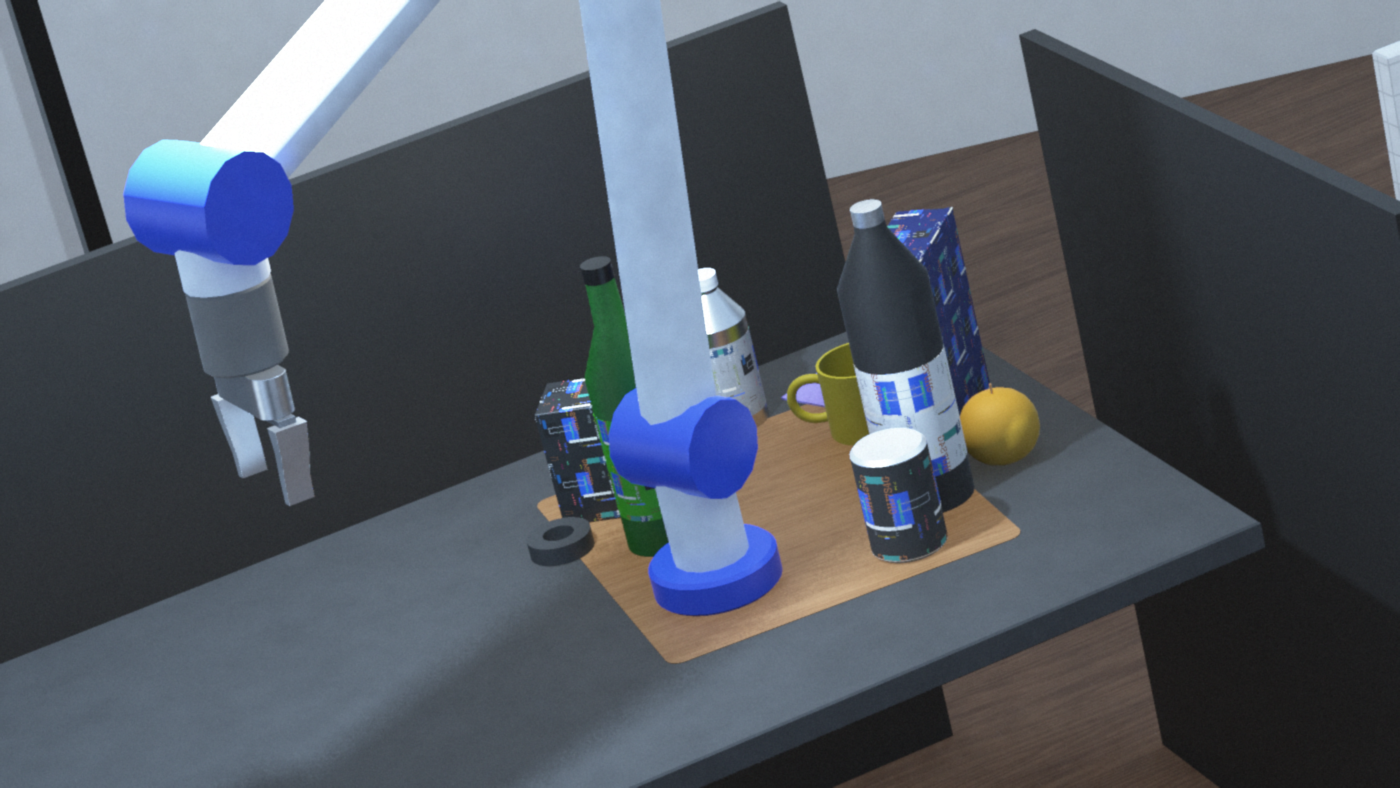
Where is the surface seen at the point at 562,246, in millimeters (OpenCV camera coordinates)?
(-150, -161, 4326)

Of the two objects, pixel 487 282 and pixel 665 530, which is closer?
pixel 665 530

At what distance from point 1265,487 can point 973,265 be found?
6.357 feet

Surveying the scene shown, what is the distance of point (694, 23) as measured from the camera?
6.318 meters

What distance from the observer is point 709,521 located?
3.713 metres

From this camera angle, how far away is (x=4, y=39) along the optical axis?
6271 millimetres

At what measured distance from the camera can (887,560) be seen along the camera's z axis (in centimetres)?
373.9

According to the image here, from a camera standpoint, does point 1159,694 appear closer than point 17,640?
No

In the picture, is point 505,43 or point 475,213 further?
point 505,43

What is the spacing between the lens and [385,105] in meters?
6.348

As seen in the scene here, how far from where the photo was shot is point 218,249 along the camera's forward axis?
3.211 metres

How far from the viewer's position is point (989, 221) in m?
6.125

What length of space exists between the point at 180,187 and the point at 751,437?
0.712 meters

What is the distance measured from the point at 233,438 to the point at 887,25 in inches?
122.23

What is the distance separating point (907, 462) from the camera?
12.112 feet

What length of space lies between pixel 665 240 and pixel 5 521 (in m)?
0.930

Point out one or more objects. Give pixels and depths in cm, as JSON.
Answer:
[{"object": "bottle", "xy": [901, 348], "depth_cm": 373.9}, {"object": "box", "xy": [575, 452], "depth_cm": 393.4}]

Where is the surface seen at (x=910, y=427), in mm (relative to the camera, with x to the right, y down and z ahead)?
(201, 32, 3773)
